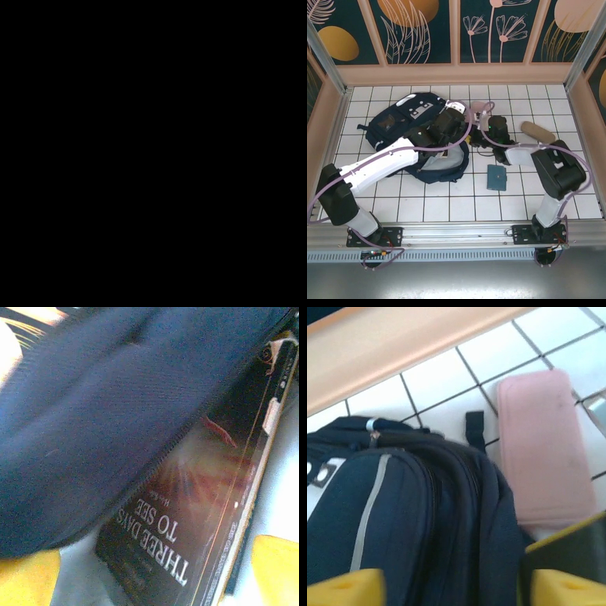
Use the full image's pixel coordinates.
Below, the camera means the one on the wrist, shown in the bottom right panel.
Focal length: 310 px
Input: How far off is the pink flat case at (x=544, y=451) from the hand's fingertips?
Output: 27.0cm
